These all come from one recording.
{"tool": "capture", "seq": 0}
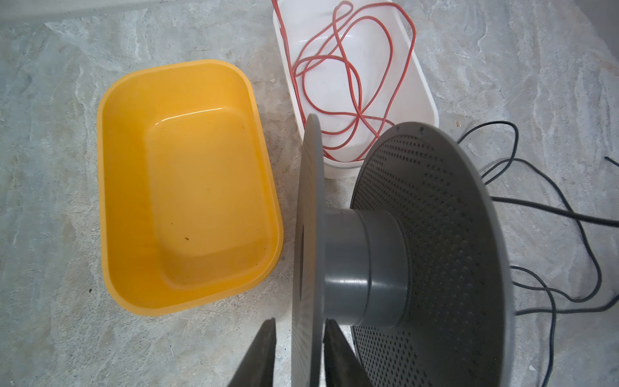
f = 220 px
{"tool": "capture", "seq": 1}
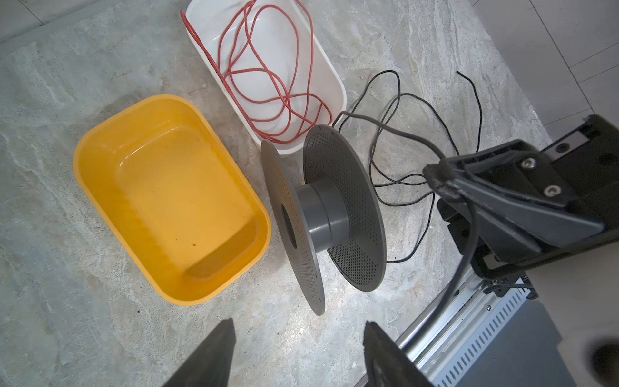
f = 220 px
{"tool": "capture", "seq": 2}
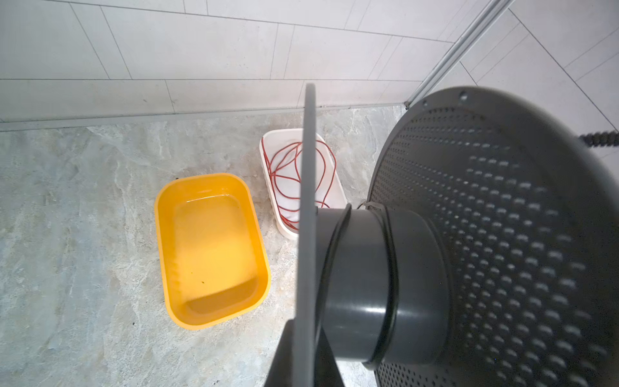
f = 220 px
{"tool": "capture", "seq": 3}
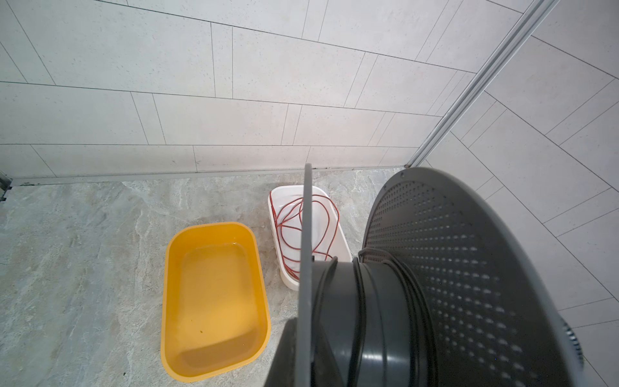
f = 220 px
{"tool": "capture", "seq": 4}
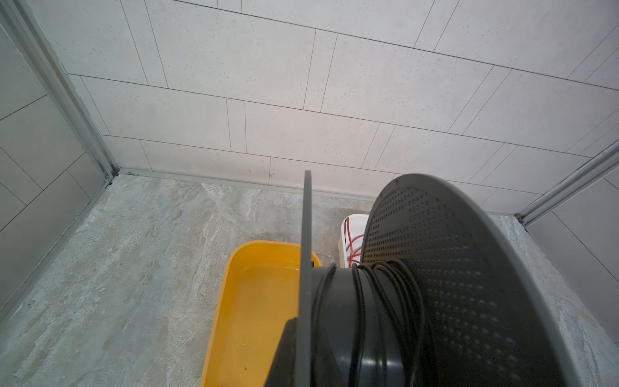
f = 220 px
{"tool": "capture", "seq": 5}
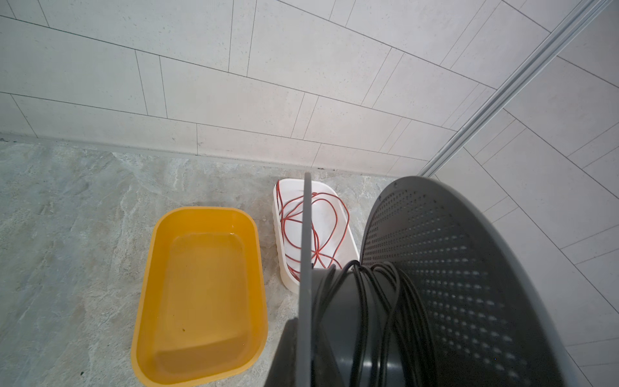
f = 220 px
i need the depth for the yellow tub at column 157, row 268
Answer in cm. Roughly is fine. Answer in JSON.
{"estimate_cm": 33}
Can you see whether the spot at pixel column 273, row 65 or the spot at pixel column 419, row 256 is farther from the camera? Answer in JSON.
{"estimate": "spot at pixel column 273, row 65"}
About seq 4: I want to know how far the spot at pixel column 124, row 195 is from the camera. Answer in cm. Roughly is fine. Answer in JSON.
{"estimate_cm": 49}
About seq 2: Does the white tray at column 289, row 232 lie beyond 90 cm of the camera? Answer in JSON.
{"estimate": false}
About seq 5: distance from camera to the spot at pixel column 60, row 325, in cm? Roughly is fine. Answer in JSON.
{"estimate_cm": 29}
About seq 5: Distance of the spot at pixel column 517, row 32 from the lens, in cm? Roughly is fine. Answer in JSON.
{"estimate_cm": 50}
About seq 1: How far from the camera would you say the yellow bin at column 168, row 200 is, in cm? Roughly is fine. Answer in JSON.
{"estimate_cm": 33}
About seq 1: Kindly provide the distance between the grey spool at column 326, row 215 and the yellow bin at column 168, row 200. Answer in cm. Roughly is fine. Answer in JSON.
{"estimate_cm": 25}
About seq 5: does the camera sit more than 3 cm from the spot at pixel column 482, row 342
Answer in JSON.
{"estimate": true}
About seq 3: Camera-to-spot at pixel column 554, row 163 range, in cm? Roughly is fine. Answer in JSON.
{"estimate_cm": 53}
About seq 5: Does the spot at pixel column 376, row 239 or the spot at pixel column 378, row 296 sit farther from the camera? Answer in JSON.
{"estimate": "spot at pixel column 376, row 239"}
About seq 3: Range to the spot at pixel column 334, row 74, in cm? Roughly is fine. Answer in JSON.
{"estimate_cm": 52}
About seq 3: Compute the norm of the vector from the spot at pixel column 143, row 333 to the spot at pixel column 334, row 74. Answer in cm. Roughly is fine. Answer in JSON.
{"estimate_cm": 63}
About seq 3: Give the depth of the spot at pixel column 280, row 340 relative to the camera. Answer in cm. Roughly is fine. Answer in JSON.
{"estimate_cm": 8}
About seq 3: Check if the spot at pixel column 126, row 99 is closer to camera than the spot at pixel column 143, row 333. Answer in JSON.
{"estimate": false}
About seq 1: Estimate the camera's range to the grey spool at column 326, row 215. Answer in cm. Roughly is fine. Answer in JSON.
{"estimate_cm": 24}
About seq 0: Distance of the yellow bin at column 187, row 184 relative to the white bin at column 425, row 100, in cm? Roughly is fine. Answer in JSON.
{"estimate_cm": 31}
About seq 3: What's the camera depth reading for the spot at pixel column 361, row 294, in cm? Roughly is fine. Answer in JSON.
{"estimate_cm": 11}
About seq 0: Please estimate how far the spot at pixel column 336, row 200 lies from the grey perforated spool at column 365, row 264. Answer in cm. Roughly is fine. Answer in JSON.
{"estimate_cm": 16}
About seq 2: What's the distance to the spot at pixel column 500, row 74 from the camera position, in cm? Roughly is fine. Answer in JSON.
{"estimate_cm": 58}
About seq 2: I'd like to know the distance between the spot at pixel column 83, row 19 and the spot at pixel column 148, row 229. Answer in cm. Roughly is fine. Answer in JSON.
{"estimate_cm": 33}
